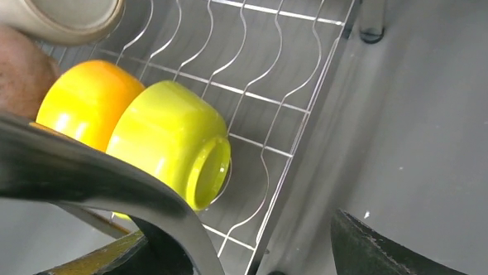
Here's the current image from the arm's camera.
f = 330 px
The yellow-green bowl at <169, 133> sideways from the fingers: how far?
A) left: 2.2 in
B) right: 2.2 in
A) left: 2.2 in
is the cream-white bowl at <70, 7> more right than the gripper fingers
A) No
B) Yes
A) No
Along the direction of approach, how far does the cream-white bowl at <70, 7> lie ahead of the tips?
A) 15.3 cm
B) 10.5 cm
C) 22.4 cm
C) 22.4 cm
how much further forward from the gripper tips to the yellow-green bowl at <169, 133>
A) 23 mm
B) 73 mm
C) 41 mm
B) 73 mm
